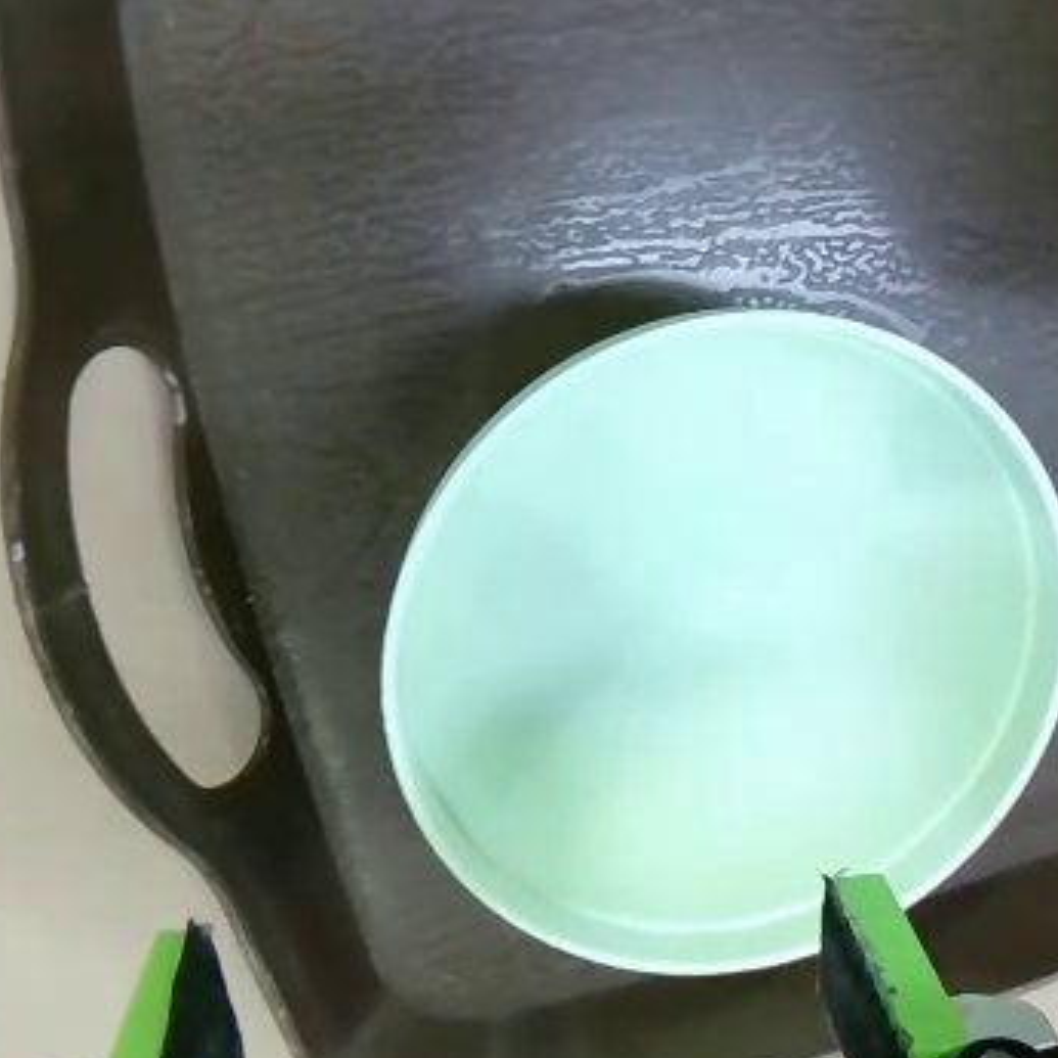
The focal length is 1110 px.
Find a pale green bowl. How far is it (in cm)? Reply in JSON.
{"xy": [728, 636], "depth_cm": 21.5}
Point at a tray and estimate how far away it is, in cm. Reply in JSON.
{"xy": [415, 90], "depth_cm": 18.8}
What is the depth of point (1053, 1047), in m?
0.111
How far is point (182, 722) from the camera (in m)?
0.210
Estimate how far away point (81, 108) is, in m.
0.172
